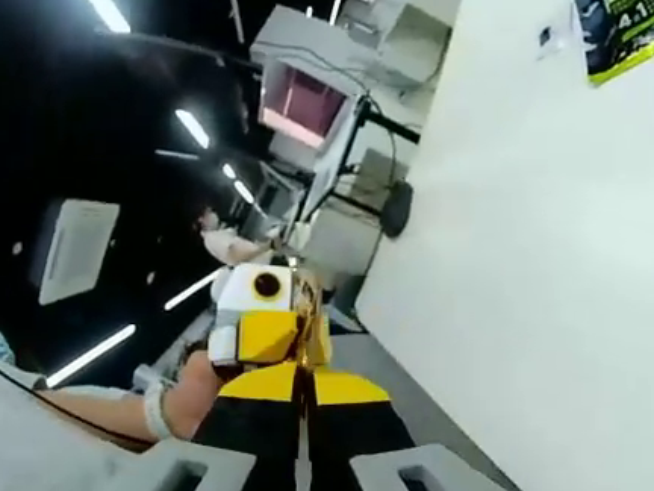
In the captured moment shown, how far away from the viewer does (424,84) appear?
3.300m

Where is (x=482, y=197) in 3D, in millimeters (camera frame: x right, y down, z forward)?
(160, -45, 298)

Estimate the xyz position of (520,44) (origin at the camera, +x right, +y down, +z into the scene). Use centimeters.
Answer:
(24.7, -23.6, 28.4)

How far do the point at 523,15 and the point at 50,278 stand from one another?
3009mm

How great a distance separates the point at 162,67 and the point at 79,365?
3.731 meters

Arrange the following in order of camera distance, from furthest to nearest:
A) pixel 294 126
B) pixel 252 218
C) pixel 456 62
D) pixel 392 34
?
pixel 252 218 → pixel 392 34 → pixel 294 126 → pixel 456 62

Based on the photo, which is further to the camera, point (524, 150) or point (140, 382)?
point (140, 382)

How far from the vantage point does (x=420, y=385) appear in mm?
271

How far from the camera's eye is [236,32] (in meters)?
3.557

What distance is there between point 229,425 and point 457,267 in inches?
10.81

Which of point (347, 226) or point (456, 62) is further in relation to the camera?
point (347, 226)

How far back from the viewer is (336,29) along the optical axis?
3.727 metres

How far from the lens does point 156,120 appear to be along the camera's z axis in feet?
9.133

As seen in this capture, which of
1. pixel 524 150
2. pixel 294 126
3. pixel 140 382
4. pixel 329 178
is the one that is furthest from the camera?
pixel 140 382

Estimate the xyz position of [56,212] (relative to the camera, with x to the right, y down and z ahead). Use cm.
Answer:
(-218.9, -21.8, 191.7)

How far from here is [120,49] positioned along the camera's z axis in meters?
0.546

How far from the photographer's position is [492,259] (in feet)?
0.809

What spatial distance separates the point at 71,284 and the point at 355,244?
249.8 cm

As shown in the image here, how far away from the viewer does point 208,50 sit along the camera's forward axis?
1.681ft

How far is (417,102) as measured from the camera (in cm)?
347.0

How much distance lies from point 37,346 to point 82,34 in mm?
2830

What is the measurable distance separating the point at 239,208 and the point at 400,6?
418.5cm

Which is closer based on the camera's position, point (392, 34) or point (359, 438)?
point (359, 438)
